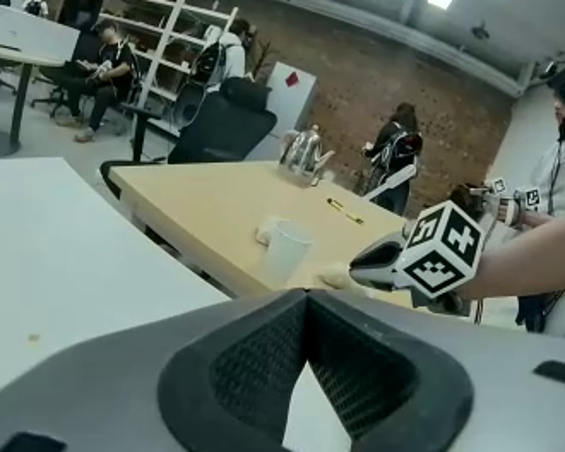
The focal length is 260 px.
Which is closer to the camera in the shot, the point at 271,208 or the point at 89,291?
the point at 89,291

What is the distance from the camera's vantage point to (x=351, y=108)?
314.5 centimetres

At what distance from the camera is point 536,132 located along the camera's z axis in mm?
1977

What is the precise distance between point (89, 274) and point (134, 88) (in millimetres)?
3150

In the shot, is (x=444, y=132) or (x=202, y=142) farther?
(x=444, y=132)

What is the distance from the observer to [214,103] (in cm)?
140.5

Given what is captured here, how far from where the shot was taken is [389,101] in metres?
3.005

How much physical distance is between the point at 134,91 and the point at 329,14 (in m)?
2.690

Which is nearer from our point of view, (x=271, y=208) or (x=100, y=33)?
(x=271, y=208)

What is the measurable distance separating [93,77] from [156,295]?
114.54 inches

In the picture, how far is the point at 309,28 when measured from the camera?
2.906m

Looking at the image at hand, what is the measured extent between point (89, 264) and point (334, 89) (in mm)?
3529

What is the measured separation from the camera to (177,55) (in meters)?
3.166

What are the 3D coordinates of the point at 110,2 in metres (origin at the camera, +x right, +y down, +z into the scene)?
(-3.047, -3.546, 2.911)

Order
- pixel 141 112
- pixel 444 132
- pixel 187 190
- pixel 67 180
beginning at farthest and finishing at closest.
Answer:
1. pixel 444 132
2. pixel 141 112
3. pixel 187 190
4. pixel 67 180

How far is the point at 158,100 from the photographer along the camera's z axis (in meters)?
3.471

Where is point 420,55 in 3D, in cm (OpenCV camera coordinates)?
(187.3, -223.5, 270.7)

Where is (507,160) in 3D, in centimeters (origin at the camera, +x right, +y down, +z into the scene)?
(277.5, -68.0, 247.2)

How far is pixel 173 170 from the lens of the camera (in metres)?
0.624

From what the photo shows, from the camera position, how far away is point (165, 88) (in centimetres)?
343.0

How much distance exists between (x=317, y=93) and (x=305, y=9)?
1.278 meters

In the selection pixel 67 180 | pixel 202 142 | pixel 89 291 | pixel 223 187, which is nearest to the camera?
pixel 89 291

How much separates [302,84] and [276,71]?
1.166 feet
